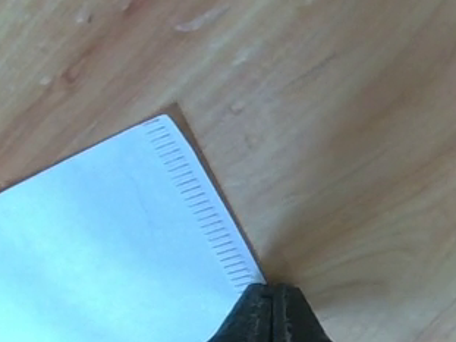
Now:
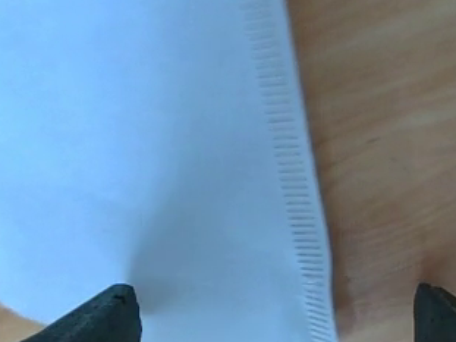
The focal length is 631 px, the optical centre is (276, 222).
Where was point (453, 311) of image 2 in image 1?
on the gripper
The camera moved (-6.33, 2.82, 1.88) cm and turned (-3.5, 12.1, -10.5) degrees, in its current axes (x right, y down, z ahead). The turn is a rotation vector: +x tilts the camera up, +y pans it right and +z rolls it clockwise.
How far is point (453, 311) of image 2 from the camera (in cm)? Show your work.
In image 1: it moves with the camera, so can't triangulate
Depth ≈ 11.8 cm
